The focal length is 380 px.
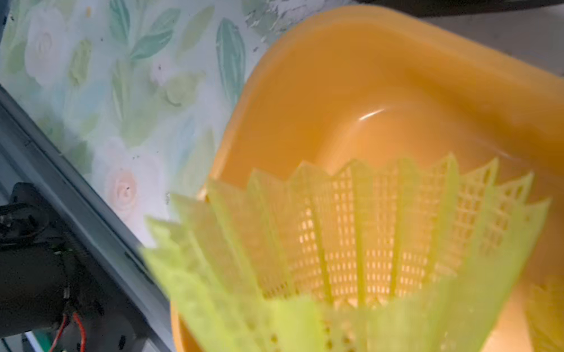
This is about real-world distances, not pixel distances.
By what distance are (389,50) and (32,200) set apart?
35.4 cm

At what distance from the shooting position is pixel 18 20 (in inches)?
16.84

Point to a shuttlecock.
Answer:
(349, 319)

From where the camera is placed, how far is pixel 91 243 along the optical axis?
1.106ft

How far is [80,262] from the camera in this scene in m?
0.33

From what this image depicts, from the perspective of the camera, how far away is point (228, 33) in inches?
10.33

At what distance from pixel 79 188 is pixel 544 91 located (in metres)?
0.35

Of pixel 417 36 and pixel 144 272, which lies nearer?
pixel 417 36

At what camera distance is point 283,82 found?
0.515 ft

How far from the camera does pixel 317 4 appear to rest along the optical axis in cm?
22.2

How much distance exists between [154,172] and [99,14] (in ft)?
0.46

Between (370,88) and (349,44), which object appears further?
(370,88)

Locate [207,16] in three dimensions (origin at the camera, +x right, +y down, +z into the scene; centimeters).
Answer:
(-4.6, -10.0, 27.5)

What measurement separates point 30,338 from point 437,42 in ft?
1.35

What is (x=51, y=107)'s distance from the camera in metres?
0.39

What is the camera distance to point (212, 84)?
26.9 cm

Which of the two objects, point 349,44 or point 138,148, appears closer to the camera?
point 349,44

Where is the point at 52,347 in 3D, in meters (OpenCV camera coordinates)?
(-0.185, 0.133, 0.347)
